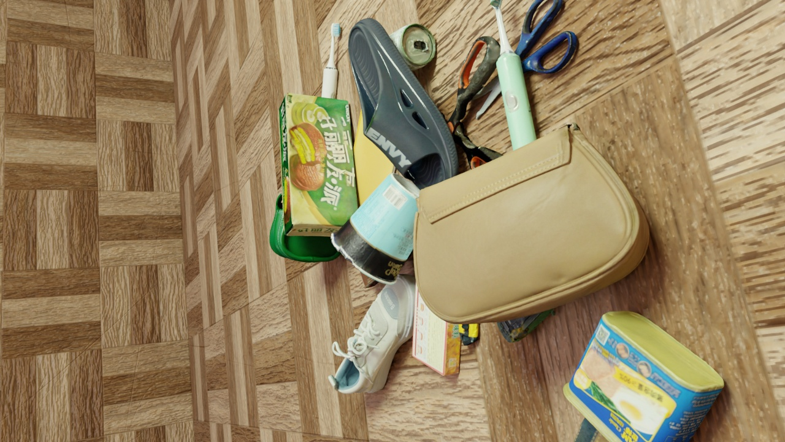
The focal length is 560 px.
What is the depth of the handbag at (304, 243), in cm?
99.9
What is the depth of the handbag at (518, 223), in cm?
51.6
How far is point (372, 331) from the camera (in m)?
0.79
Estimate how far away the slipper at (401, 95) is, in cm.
73.2
